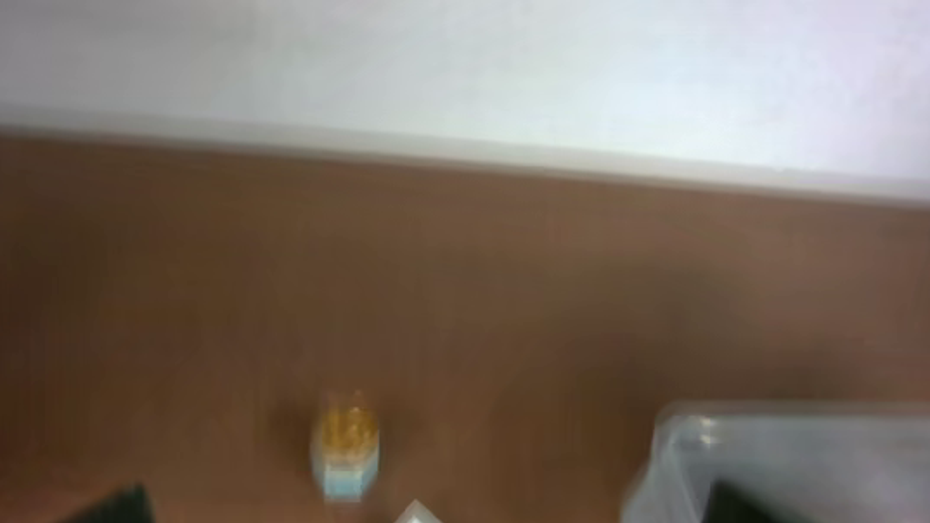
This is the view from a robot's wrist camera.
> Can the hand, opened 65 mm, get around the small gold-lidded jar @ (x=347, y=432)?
Yes.
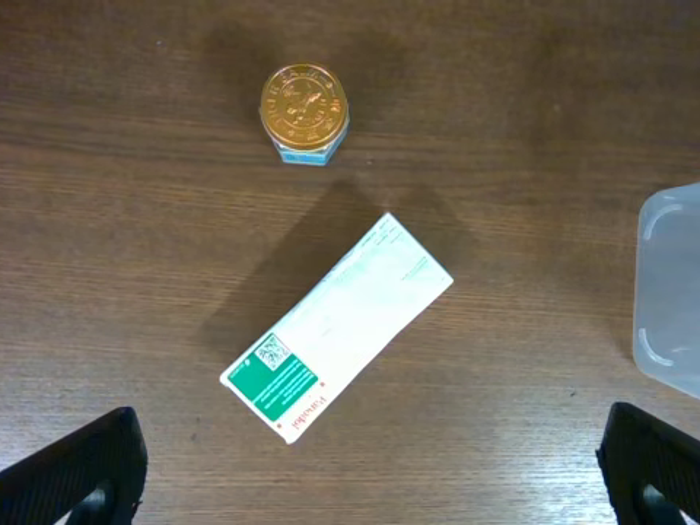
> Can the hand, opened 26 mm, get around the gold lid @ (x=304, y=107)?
No.
